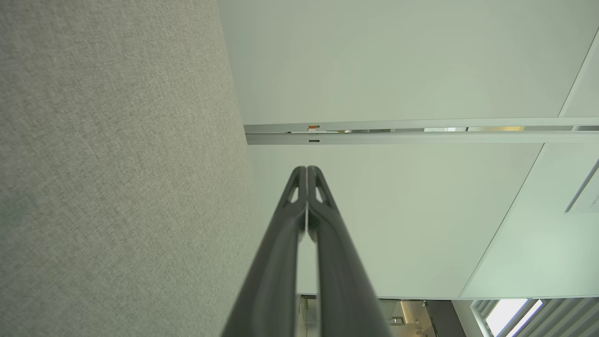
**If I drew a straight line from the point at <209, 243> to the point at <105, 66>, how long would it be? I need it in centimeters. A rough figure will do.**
about 22 cm

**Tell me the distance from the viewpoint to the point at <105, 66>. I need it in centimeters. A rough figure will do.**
about 15 cm

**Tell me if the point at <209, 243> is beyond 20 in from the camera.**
no

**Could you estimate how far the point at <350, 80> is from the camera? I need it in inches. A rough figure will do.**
about 25 in

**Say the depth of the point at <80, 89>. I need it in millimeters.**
about 136 mm

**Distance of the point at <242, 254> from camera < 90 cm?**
yes

